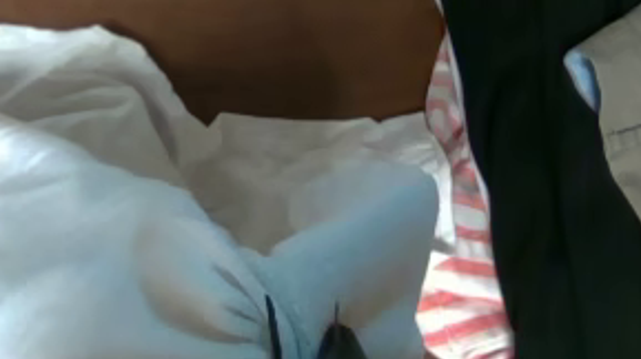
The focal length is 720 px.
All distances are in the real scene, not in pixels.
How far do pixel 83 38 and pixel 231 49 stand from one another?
0.09 m

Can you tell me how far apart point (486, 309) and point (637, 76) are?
0.17 meters

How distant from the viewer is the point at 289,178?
0.43 metres

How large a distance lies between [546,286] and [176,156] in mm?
228

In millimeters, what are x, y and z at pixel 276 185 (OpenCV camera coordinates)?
(-27, 3, 428)

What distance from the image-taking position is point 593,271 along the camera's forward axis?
0.42m

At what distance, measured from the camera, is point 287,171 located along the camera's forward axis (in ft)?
1.42

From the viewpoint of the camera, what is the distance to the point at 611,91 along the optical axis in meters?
0.44

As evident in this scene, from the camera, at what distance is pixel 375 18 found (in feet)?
1.59

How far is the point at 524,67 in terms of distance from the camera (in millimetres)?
452

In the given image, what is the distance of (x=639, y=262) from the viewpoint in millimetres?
425

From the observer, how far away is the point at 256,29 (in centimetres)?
46.9

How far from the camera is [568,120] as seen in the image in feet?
1.47

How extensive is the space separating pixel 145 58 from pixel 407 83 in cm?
17.2

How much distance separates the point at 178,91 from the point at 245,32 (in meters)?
0.06

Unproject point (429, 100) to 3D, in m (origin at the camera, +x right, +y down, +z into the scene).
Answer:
(0.071, -0.052, 0.473)

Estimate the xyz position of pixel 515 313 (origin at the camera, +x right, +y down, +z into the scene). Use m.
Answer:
(0.111, 0.076, 0.421)
